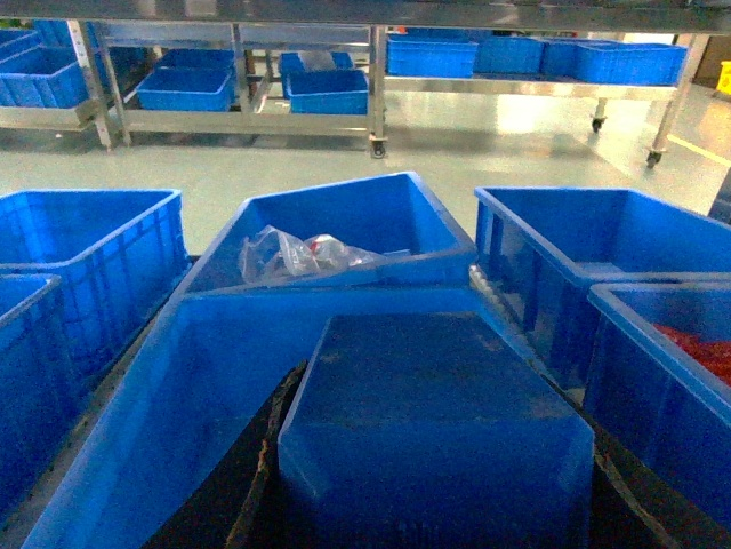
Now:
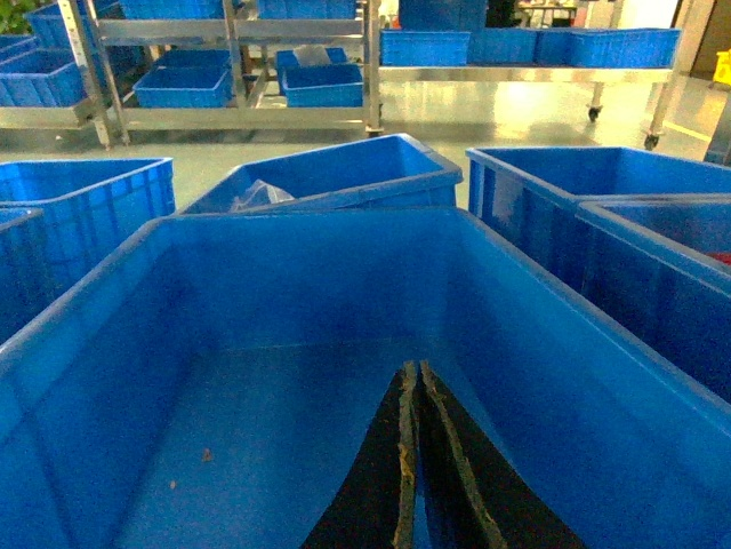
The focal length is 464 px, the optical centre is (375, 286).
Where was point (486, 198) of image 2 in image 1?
[494, 241]
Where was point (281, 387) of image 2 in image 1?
hidden
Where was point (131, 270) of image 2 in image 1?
[157, 370]
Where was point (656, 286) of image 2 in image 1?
[666, 395]
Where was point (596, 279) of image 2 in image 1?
[605, 365]
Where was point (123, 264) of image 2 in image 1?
[150, 369]
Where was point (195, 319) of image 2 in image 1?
[211, 390]
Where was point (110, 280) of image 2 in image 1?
[138, 393]
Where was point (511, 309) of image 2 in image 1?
hidden
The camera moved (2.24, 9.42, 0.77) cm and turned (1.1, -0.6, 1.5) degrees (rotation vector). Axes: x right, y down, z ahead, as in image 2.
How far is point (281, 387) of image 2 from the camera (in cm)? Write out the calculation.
Same point in image 1: hidden, so can't triangulate
Estimated depth ≈ 47.0 cm
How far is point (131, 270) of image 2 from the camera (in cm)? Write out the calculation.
Same point in image 1: (157, 370)
Lens distortion: small
With the camera's turn undone = (157, 370) rotated by (-1.1, 0.6, -1.5) degrees = (164, 384)
Parallax in y = 384 - 270 = 114 px
Pixels from centre = 384 - 286 = 98 px
Depth = (focal length × move down - pixels from centre × move ahead) / parallax = (464 × 9.42 - 98 × 0.77) / 114 = (4370.88 - 75.46) / 114 = 4295.42 / 114 = 37.7 cm
